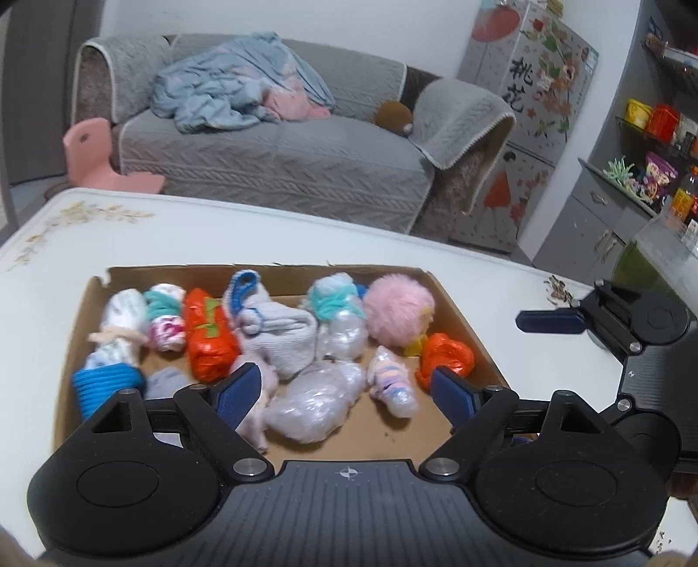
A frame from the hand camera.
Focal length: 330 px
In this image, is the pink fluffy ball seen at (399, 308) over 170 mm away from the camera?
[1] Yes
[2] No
1
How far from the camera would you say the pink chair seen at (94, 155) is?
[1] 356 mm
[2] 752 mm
2
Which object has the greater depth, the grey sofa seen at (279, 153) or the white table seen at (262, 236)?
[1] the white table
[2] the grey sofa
2
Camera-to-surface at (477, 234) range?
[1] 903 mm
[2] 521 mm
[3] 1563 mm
3
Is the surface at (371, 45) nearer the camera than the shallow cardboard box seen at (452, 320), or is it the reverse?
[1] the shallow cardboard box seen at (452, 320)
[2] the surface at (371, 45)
1
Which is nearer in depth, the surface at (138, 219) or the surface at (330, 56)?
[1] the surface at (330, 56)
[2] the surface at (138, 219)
2
